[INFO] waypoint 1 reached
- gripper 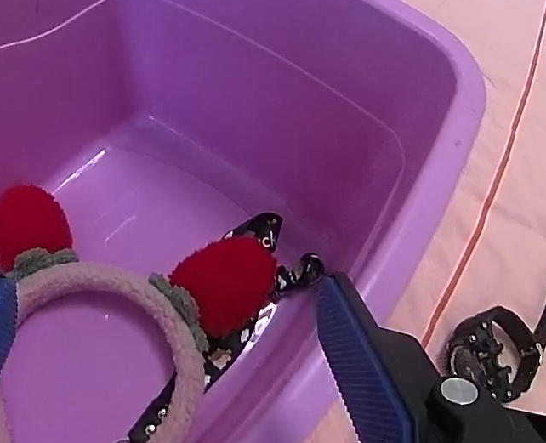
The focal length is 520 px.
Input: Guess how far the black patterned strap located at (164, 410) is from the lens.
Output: Roughly 31.0cm
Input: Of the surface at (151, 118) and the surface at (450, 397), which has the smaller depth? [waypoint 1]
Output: The surface at (450, 397)
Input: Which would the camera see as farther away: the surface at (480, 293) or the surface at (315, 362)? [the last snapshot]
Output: The surface at (480, 293)
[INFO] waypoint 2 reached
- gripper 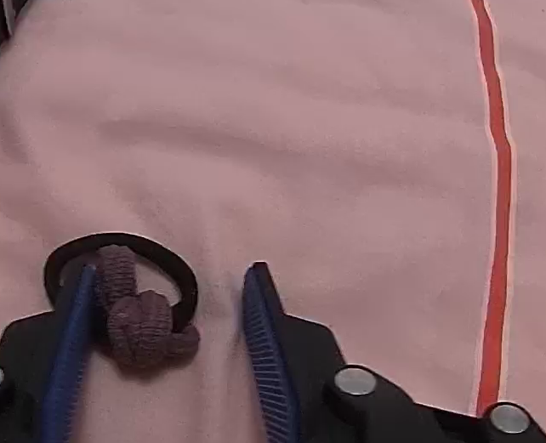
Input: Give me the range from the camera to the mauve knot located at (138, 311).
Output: Roughly 11.0cm
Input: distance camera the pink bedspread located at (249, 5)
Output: Roughly 16.8cm
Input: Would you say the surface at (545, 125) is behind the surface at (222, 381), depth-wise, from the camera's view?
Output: Yes
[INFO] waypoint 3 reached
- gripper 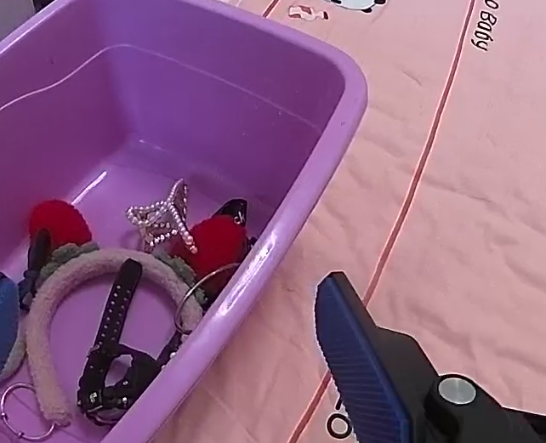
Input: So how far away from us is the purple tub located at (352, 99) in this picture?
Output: Roughly 32.6cm
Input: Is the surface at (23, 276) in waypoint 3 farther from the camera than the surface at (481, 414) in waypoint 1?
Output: Yes
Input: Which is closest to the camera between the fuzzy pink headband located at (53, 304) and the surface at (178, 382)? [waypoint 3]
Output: The surface at (178, 382)
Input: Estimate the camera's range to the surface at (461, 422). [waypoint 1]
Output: Roughly 7.6cm
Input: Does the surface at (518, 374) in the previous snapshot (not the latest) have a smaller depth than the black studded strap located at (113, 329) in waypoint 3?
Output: Yes
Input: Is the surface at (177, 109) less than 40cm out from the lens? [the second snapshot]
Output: Yes
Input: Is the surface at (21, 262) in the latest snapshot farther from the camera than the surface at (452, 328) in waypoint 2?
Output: Yes
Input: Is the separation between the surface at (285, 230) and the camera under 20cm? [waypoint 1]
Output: No
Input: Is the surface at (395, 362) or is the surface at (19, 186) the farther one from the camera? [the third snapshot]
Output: The surface at (19, 186)
